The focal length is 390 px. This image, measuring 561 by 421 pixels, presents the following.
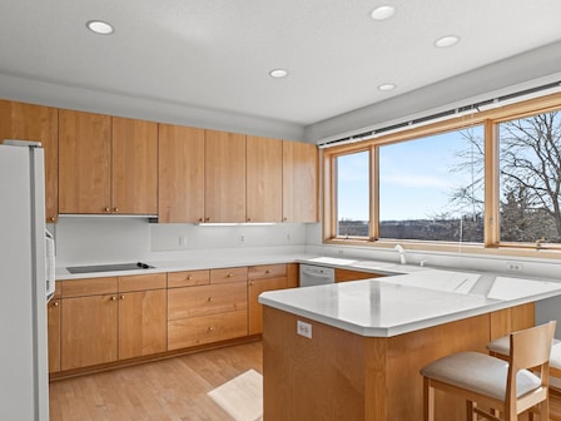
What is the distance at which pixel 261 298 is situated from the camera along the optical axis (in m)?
2.07

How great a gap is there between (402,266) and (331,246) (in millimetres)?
1271

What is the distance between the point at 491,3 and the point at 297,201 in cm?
293

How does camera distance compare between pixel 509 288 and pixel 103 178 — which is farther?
pixel 103 178

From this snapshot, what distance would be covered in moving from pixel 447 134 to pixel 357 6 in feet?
6.38

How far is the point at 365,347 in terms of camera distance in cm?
161

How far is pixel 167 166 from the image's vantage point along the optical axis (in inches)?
151

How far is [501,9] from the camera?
8.21ft

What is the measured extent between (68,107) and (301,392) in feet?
11.0

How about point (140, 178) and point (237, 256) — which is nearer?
point (140, 178)

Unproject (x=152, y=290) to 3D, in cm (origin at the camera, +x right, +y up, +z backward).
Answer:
(-117, -72, -344)

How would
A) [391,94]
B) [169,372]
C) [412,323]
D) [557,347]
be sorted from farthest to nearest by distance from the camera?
[391,94] → [169,372] → [557,347] → [412,323]

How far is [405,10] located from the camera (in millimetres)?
2469

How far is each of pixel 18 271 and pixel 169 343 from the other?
2.17 metres

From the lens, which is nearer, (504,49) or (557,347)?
(557,347)

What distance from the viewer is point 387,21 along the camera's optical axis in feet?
8.55

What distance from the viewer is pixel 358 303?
6.53 ft

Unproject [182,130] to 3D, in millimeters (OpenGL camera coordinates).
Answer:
(-1009, 806, -3945)

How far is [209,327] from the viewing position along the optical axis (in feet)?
12.4

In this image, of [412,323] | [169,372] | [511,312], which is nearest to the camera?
[412,323]

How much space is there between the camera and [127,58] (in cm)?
304

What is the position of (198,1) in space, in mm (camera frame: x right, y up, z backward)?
(-486, 1217, -2299)

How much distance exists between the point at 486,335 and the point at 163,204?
2.89 m
